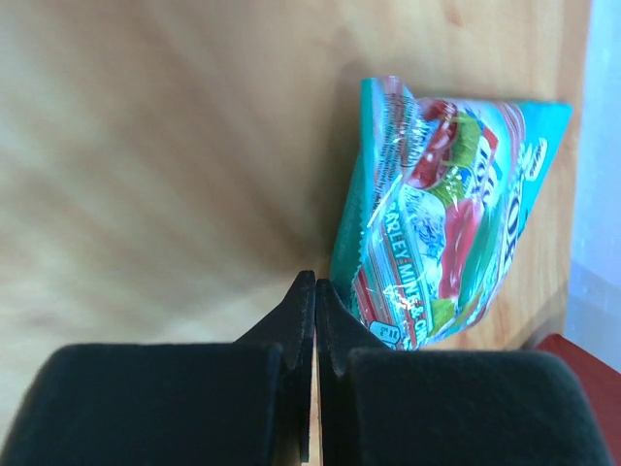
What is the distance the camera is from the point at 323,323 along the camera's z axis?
9.5 cm

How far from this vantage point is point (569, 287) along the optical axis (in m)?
0.373

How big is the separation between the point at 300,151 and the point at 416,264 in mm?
59

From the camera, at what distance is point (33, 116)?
86 millimetres

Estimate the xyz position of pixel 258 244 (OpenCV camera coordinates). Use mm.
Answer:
(-21, 3, 137)

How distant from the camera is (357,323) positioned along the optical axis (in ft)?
0.313

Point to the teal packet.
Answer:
(444,214)

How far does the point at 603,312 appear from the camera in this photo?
0.373m

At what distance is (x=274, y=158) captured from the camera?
0.126 m

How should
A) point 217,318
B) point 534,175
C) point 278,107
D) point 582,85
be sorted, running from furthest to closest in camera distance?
1. point 582,85
2. point 534,175
3. point 217,318
4. point 278,107

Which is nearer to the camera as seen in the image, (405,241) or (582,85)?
(405,241)

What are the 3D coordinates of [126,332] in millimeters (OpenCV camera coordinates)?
(-62, 31, 123)

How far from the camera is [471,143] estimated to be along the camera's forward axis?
0.142 meters

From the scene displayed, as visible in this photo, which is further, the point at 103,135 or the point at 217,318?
the point at 217,318

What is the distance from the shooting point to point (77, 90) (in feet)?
0.290

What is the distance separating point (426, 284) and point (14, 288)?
132mm

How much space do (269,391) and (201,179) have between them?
0.091m
